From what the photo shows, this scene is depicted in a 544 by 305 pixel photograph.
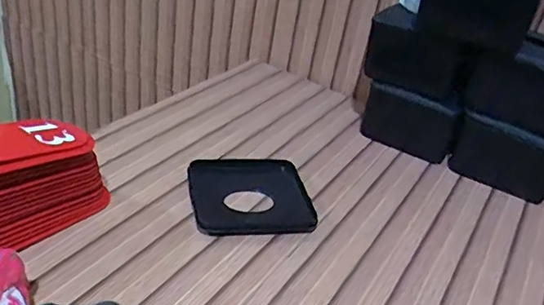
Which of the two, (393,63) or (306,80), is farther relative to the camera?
(306,80)

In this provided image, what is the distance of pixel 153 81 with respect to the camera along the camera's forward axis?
109.2cm

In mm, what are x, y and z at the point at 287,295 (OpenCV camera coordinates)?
(14, 129, 477)

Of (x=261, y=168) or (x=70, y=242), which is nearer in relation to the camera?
(x=70, y=242)

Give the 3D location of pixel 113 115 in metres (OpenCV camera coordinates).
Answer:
(-0.357, -0.084, 1.193)

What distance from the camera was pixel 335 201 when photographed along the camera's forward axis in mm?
617

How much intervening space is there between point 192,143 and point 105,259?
598 mm

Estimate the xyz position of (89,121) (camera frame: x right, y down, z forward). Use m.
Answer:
(-0.429, -0.074, 1.244)

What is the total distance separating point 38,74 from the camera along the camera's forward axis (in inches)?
50.58

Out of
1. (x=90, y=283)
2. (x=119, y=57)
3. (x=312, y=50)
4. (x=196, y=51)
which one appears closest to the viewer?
(x=90, y=283)

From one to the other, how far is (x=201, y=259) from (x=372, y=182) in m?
0.28

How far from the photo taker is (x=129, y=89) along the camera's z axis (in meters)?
1.14

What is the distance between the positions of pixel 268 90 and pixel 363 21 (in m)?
0.21

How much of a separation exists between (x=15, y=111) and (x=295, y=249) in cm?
110.7

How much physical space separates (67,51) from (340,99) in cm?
68.7

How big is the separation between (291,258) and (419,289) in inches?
4.93

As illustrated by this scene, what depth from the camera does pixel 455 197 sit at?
0.64 meters

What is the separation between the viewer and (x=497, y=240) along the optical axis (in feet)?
1.88

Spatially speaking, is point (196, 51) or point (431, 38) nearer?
point (431, 38)

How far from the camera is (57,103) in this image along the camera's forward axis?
128.2 centimetres

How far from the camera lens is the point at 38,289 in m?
0.44

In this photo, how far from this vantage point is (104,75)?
117.3cm

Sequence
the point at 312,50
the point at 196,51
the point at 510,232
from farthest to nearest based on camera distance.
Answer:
the point at 196,51
the point at 312,50
the point at 510,232
